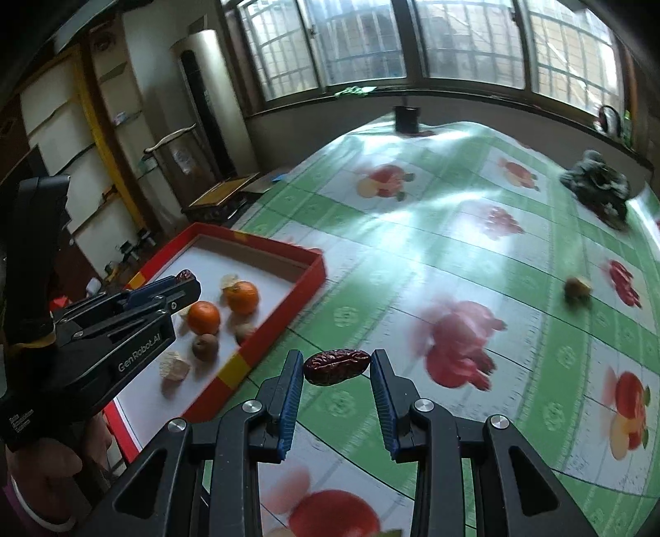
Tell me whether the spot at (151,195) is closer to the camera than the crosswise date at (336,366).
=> Nope
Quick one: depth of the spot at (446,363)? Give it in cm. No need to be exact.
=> Roughly 18cm.
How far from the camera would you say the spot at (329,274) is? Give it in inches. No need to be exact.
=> Its depth is about 11in.
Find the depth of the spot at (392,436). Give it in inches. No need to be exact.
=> Roughly 3in from the viewpoint.
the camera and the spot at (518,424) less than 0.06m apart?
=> Nope
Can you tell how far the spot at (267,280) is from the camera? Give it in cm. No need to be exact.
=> 27cm, roughly.
